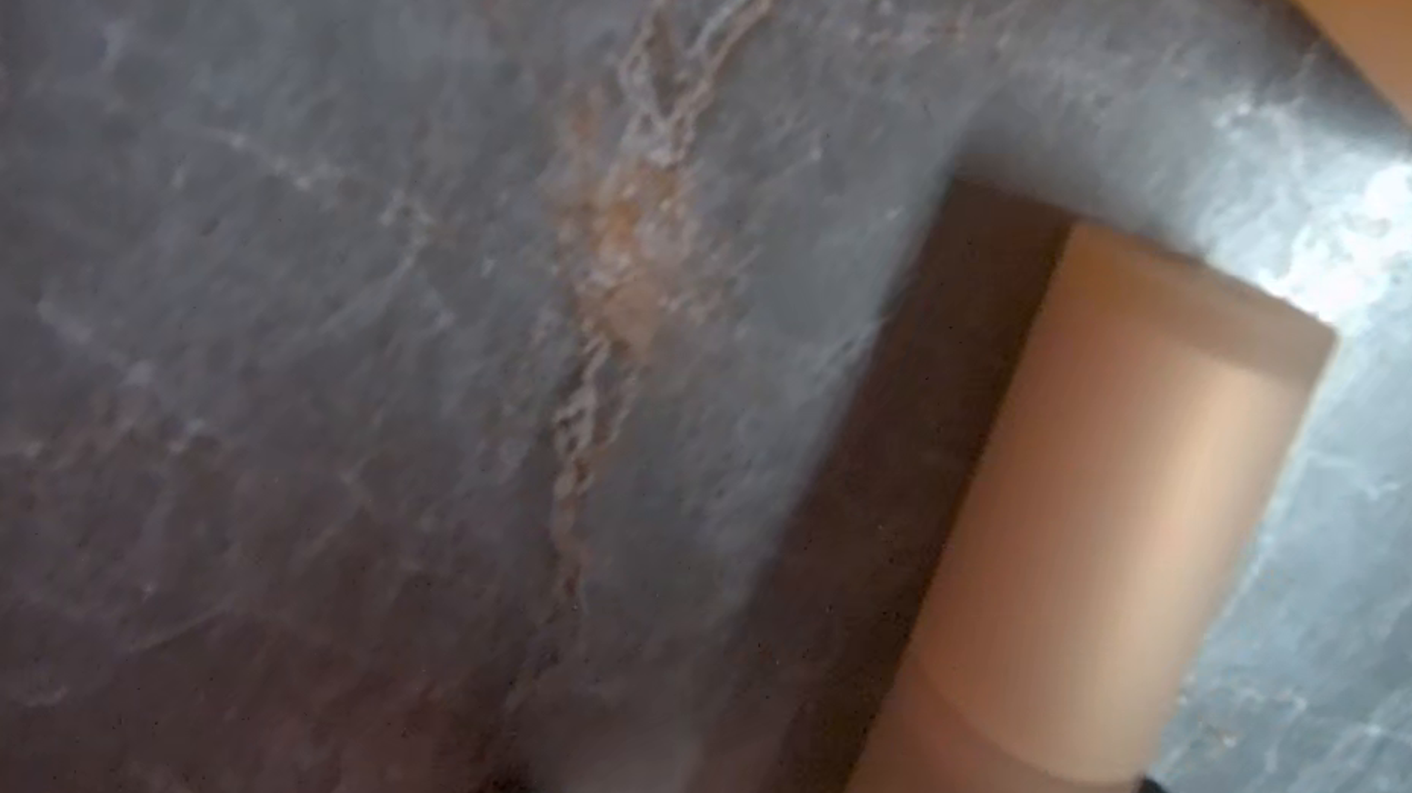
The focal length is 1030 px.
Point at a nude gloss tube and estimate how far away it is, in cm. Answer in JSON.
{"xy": [1119, 620], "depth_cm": 7.8}
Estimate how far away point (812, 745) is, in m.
0.10
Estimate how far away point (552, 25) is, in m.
0.08
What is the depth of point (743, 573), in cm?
9.3
